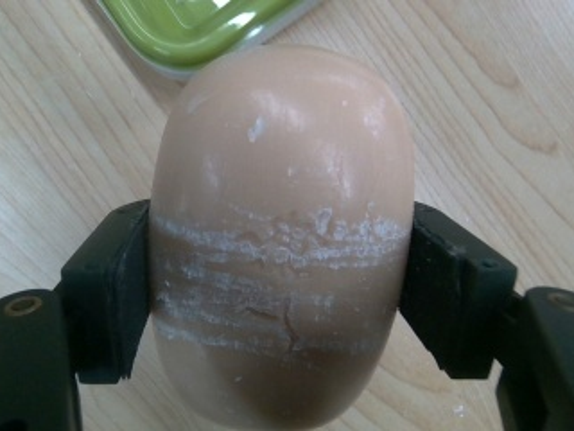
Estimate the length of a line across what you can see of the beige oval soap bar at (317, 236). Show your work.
Physical size ≈ 5.5 cm
Edges: (151, 236), (408, 236)
Size in pixels = 408 - 151 = 257 px
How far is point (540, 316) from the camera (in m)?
0.062
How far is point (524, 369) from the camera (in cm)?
6.6
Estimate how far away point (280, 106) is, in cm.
7.2
